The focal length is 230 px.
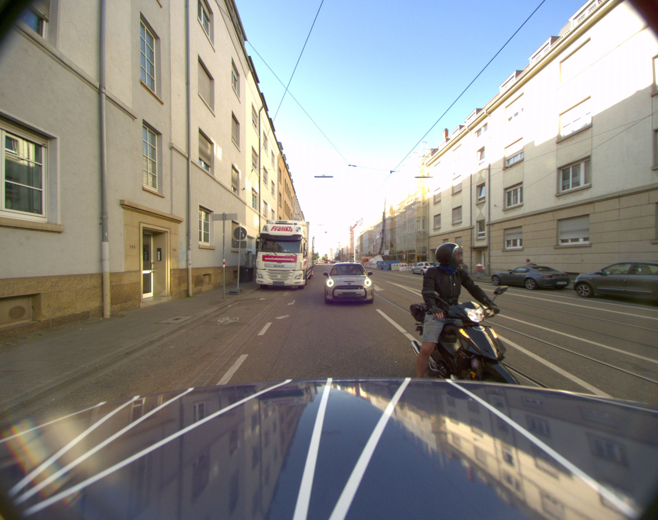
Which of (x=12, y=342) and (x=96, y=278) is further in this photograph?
(x=96, y=278)

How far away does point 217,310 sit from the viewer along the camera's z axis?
7.45m

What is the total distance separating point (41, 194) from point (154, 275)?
12.2 ft

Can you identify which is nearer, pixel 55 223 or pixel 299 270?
pixel 55 223

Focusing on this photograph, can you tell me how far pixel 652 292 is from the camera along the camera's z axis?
302 inches

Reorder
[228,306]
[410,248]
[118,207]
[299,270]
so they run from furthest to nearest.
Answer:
[410,248] → [299,270] → [228,306] → [118,207]

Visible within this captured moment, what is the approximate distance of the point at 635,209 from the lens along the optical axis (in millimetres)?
10801

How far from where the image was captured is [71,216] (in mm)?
4906

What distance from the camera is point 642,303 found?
7996 mm

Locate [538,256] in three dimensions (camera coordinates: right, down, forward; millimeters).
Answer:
(14088, -440, 15603)

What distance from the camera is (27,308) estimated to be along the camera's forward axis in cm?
424

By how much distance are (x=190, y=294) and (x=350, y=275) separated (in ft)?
20.9

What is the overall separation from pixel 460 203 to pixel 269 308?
2386 centimetres

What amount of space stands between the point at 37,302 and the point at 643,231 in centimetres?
2080

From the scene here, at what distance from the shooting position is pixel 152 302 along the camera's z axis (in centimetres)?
772

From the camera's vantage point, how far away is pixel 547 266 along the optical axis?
15.0 meters

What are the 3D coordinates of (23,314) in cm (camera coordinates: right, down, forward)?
(-559, 95, 422)

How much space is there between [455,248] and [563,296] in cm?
1513

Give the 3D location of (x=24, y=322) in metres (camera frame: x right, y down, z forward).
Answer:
(-5.58, 1.08, 4.21)

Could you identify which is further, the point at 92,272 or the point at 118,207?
the point at 118,207

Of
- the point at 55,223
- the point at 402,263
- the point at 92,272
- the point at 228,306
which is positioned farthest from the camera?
the point at 402,263

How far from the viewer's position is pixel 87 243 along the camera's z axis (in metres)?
5.24

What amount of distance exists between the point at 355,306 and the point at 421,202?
26.9 meters
